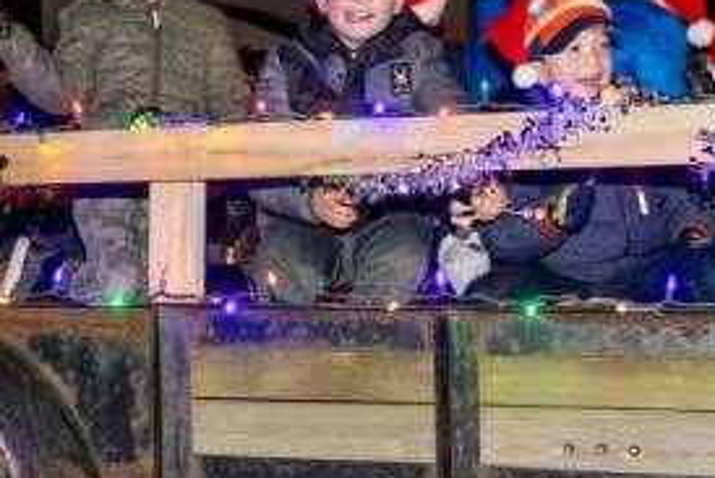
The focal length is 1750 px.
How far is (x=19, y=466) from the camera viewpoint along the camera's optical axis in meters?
3.64

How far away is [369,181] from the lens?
3.77 metres

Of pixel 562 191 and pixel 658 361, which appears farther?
pixel 562 191

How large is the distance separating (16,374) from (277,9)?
2545 cm

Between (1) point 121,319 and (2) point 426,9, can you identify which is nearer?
(1) point 121,319

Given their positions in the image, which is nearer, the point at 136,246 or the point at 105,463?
the point at 105,463

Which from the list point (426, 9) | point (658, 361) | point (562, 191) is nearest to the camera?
point (658, 361)

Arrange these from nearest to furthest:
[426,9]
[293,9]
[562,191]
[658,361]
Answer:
[658,361] < [562,191] < [426,9] < [293,9]

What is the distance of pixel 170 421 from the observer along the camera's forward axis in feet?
12.1

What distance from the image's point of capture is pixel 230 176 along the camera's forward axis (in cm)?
375

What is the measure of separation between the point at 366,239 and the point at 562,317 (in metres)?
1.71

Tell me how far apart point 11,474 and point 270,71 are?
2.26 meters

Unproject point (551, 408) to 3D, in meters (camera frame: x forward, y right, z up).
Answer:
(3.40, 0.38, -0.33)

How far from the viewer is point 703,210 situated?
4.65 m

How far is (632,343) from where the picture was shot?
3323 mm

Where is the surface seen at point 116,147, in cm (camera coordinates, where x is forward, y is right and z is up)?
(386, -53, 20)

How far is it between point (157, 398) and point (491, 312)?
759 mm

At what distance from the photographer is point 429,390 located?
3481 mm

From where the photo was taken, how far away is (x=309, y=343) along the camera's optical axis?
11.7 feet

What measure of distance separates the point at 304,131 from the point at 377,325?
18.1 inches

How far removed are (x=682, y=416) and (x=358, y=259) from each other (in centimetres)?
186

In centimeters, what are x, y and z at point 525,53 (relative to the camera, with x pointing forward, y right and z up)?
(515, 49, 54)

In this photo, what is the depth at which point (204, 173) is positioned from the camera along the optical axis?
12.4 ft
